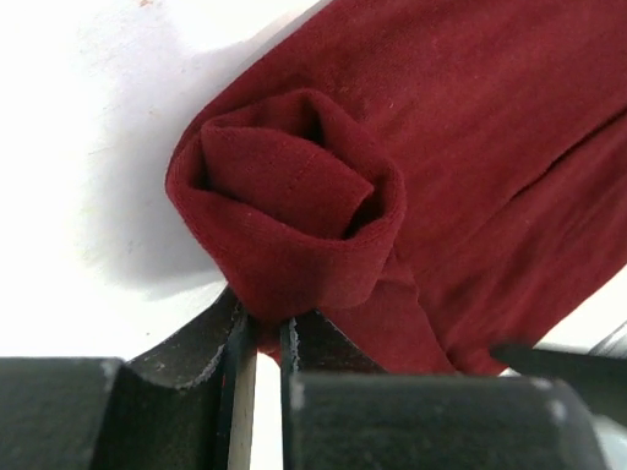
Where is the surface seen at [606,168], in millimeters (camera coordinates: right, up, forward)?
(133, 30, 220)

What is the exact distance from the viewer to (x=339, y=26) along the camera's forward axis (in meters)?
0.122

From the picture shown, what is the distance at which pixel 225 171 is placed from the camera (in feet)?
0.373

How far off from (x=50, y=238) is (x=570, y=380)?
18.5cm

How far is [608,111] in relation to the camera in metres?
0.199

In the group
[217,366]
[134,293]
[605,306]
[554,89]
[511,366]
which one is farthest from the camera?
[605,306]

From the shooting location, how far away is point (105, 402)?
0.117 ft

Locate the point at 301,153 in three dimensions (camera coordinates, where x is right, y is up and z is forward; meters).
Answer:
(-0.003, 0.020, 0.117)

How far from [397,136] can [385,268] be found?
1.98 inches

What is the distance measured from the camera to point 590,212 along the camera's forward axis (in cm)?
23.5

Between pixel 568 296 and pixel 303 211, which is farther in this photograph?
pixel 568 296

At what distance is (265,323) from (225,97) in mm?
57

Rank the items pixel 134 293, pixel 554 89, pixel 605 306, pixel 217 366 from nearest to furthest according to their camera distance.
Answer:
pixel 217 366, pixel 134 293, pixel 554 89, pixel 605 306

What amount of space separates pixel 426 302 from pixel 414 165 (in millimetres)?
73

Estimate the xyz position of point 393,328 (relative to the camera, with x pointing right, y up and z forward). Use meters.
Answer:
(0.031, -0.037, 0.190)

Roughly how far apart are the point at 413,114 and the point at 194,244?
0.077m

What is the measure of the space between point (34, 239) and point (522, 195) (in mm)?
179

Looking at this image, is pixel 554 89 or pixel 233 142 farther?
pixel 554 89

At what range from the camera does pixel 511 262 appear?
0.224 m

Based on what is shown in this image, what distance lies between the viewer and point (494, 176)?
0.183 meters

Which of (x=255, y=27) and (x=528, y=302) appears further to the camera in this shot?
(x=528, y=302)

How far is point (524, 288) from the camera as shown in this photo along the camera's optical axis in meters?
0.239

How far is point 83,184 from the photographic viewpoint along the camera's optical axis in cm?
11.3
